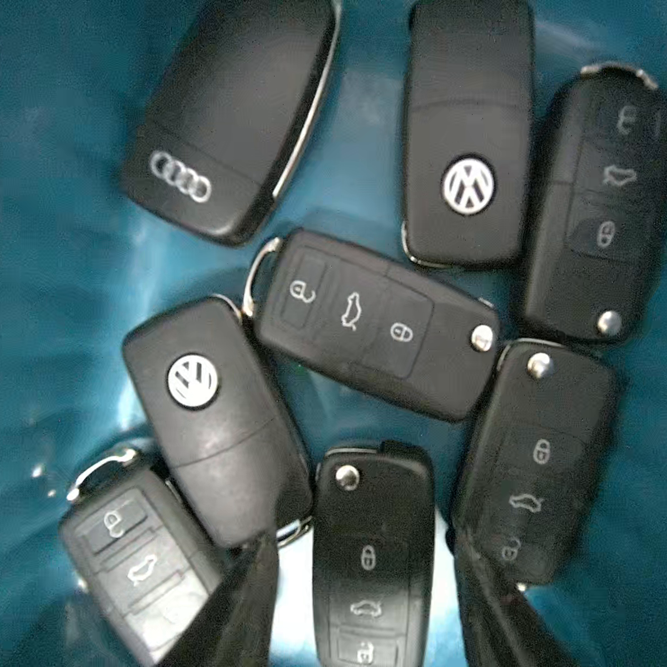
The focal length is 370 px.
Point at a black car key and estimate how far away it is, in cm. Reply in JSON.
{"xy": [373, 538], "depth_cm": 9.4}
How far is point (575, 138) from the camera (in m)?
0.088
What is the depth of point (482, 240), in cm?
9.0
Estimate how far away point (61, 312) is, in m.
0.090
